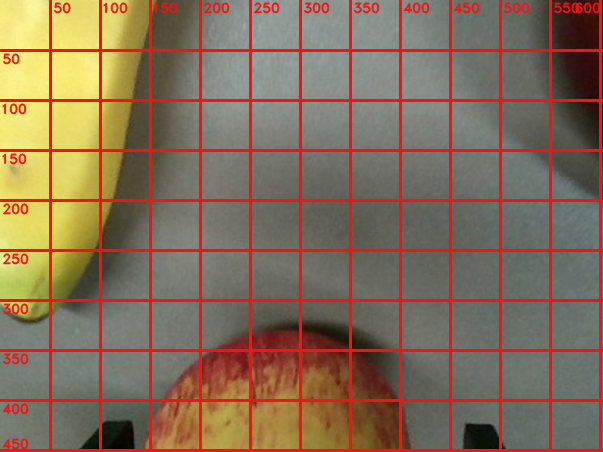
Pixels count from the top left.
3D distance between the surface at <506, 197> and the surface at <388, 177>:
1.3 inches.
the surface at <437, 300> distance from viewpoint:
6.6 inches.
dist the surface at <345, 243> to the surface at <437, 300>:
1.2 inches.
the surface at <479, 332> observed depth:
6.7 inches.
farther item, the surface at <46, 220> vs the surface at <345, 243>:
The surface at <345, 243>.
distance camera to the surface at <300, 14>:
6.1 inches.
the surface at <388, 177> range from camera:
6.4 inches.
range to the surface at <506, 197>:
6.3 inches.
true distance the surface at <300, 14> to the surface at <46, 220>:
3.2 inches.
